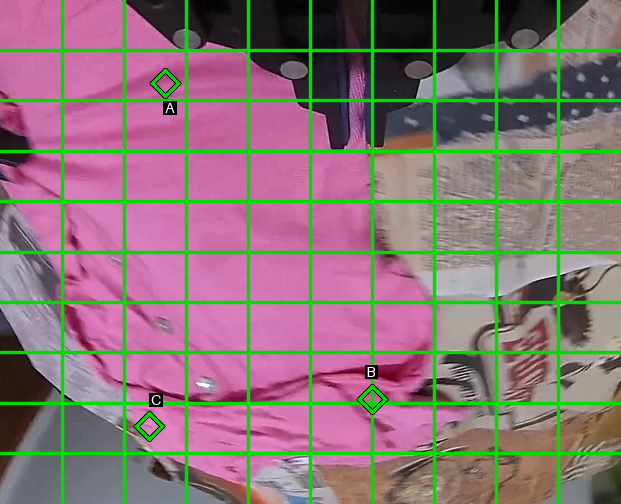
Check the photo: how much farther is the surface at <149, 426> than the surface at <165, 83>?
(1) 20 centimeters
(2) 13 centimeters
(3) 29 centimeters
1

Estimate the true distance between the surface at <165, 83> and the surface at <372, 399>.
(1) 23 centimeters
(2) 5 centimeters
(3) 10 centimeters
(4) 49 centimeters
1

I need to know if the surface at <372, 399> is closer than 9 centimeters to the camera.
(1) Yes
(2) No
2

